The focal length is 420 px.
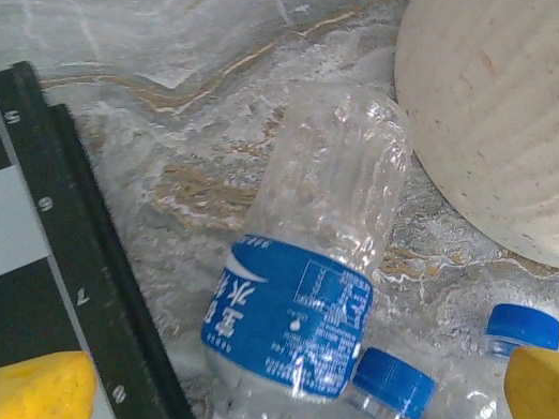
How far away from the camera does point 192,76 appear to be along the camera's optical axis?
9.03 inches

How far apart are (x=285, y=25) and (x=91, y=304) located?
18.0cm

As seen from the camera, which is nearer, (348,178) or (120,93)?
(348,178)

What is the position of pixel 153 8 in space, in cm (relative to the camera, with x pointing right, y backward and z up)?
(-7.0, -23.5, 11.2)

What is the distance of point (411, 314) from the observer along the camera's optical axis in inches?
8.45

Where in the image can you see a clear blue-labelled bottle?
(303, 300)

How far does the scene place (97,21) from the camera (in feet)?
0.76

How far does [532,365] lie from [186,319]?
0.16m

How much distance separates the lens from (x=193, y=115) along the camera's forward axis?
225 mm

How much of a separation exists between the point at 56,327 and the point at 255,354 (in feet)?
0.26

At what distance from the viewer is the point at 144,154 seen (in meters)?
0.22

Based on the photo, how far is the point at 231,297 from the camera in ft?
0.51

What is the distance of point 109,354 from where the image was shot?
15.9 cm

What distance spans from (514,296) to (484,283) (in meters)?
0.02

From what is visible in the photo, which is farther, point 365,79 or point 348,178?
point 365,79

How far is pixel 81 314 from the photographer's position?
0.529ft

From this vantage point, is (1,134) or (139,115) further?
(139,115)

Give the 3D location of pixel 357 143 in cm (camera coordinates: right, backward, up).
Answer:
(3.1, -16.7, 2.6)
